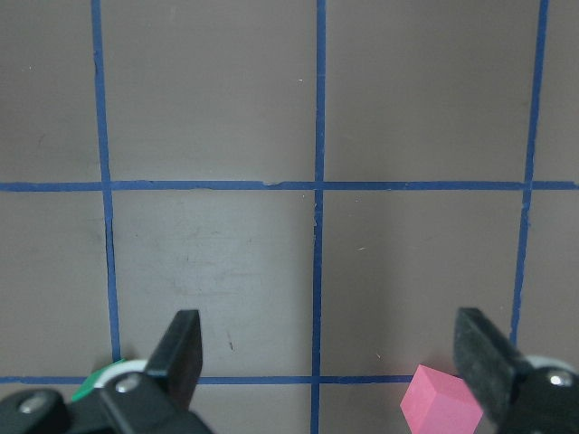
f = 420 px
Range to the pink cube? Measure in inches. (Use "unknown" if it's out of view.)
17.8 inches.
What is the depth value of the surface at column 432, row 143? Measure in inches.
18.7 inches.
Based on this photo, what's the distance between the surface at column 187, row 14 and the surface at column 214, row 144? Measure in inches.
5.5 inches.
